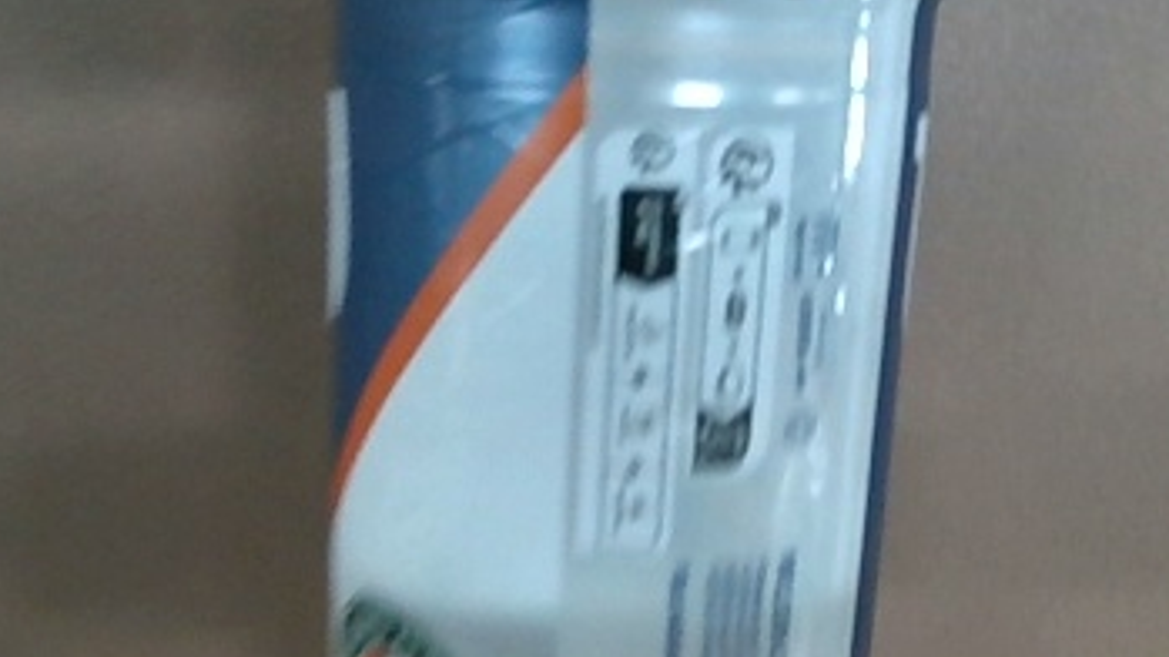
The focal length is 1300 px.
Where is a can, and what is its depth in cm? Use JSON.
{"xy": [621, 440], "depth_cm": 14.2}
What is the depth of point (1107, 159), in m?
0.21
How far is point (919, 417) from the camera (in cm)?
22.0
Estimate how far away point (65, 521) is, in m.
0.22
